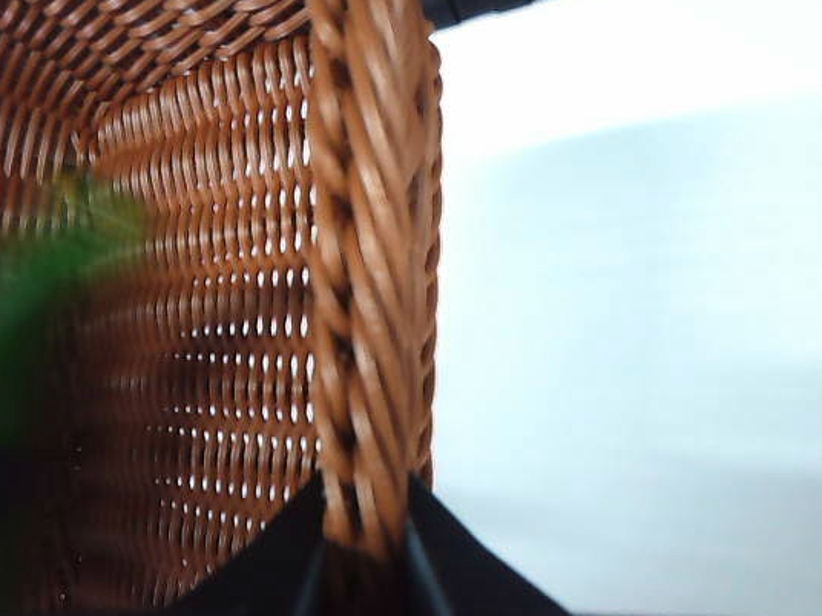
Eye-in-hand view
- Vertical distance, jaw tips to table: 175 mm
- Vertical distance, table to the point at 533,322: 0 mm
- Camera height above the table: 284 mm
